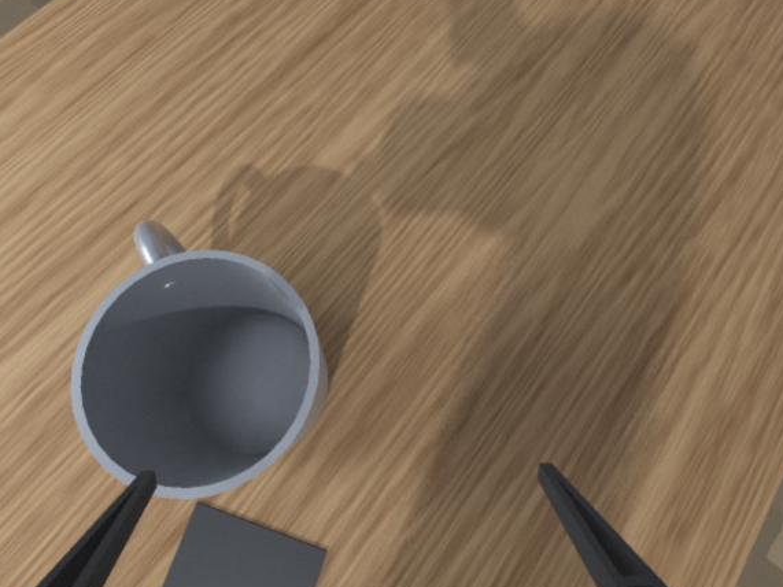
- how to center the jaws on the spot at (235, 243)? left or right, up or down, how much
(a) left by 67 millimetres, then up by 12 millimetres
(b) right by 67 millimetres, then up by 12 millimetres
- (a) left by 67 millimetres, then up by 12 millimetres
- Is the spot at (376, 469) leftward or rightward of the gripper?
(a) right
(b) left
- (a) right
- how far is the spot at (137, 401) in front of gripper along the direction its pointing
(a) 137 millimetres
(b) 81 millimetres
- (b) 81 millimetres
